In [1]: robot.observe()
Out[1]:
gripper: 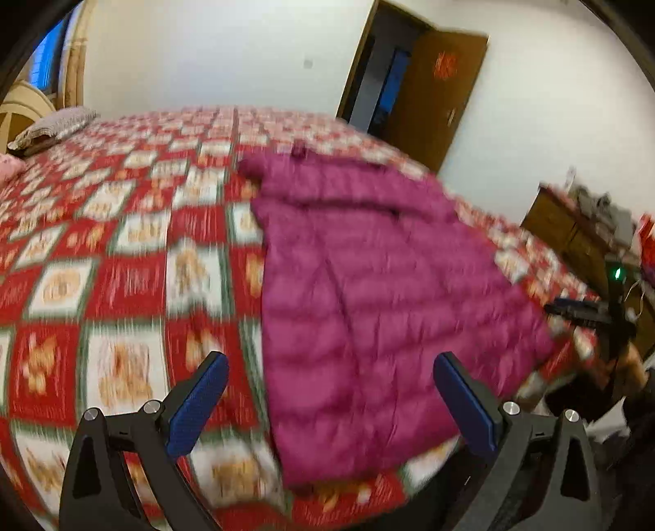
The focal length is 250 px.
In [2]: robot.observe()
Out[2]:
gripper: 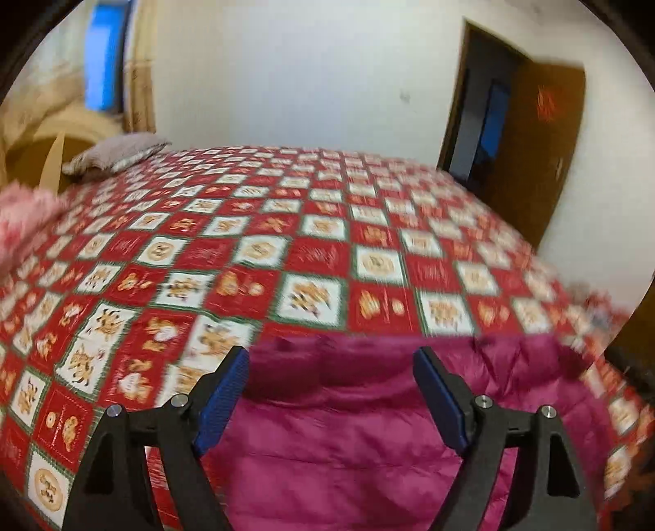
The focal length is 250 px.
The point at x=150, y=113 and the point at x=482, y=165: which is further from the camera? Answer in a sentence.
From the camera's viewpoint, the farther of the point at x=150, y=113 and the point at x=482, y=165 is the point at x=482, y=165.
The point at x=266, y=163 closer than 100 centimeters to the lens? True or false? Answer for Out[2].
true
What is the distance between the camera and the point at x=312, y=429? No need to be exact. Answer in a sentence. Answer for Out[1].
Seen from the camera, the point at x=312, y=429 lies at a depth of 15 centimeters.
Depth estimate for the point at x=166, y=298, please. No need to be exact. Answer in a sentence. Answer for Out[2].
The picture puts the point at x=166, y=298 at a depth of 30 centimeters.
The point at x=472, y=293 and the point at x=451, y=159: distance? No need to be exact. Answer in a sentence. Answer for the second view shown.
Going straight from the point at x=472, y=293 to the point at x=451, y=159 covers 406 centimeters.
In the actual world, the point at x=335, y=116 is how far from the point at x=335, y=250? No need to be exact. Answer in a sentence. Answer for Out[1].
The point at x=335, y=116 and the point at x=335, y=250 are 255 centimeters apart.
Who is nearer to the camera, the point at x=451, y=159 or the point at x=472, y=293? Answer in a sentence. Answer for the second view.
Comparing how far the point at x=451, y=159 and the point at x=472, y=293 are from the camera, the nearer is the point at x=472, y=293.
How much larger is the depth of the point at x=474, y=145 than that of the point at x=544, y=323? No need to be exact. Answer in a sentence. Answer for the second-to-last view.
How much farther the point at x=474, y=145 is than the point at x=544, y=323 from the camera: 151 centimeters.
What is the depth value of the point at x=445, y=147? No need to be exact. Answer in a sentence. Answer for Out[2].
The camera is separated from the point at x=445, y=147 by 192 centimeters.
